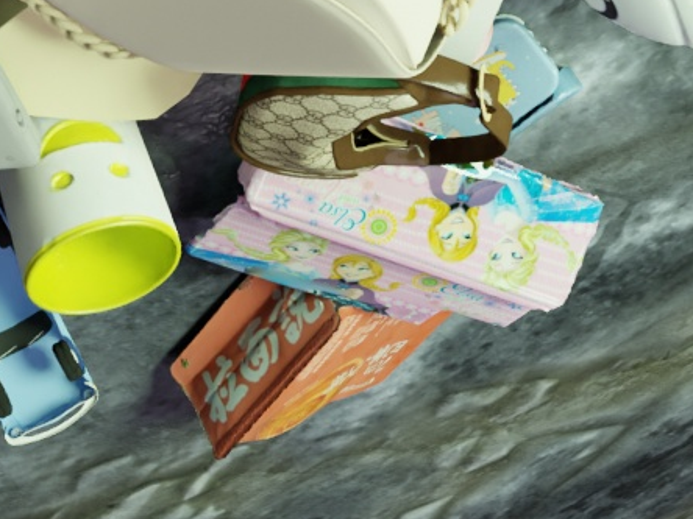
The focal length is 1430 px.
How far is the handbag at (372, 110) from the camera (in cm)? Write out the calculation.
Endpoints: (231, 135), (508, 108)
Actual size ≈ 14.0 cm
Size in pixels = √((508 - 231)² + (135 - 108)²) = 278 px
Distance = focal length × actual size / size in pixels = 1430 × 14.0 / 278 = 72.0 cm
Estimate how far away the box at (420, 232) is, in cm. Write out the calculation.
Endpoints: (191, 245), (581, 266)
Actual size ≈ 24.3 cm
Size in pixels = √((581 - 191)² + (266 - 245)²) = 391 px
Distance = focal length × actual size / size in pixels = 1430 × 24.3 / 391 = 88.9 cm
